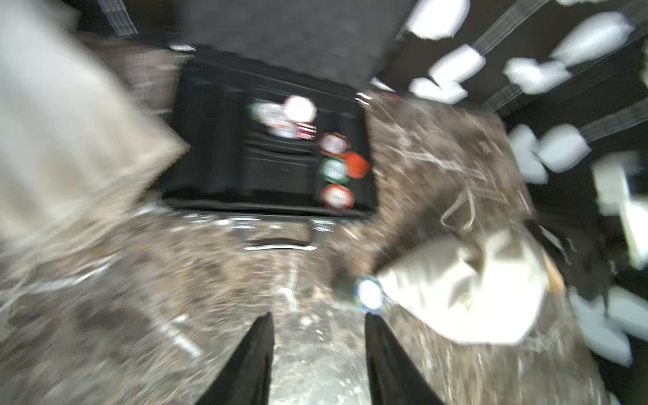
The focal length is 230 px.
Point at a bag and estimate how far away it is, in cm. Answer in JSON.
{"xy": [473, 291], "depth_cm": 27.7}
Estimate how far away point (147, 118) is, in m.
0.249
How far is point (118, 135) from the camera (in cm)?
23.3
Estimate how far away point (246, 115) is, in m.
0.335
